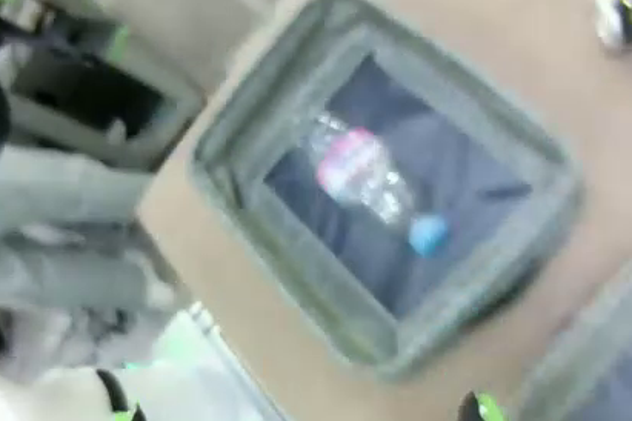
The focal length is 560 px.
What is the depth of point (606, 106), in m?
0.386
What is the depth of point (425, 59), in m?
0.467
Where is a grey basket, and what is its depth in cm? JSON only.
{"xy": [325, 49], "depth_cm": 51.6}
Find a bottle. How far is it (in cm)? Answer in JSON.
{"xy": [355, 169], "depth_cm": 44.5}
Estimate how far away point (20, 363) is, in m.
2.179
